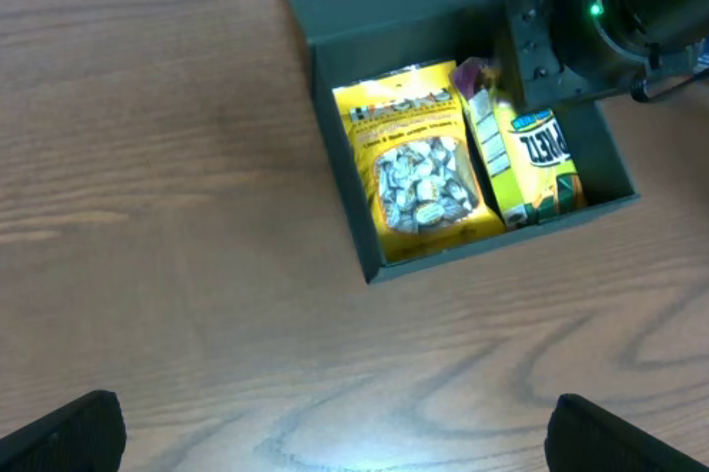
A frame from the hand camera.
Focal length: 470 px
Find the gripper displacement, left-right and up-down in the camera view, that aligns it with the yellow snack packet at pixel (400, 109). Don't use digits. six centimetres right, then one centimetre up
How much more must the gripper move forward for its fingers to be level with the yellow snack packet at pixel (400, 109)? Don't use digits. thirty-four centimetres
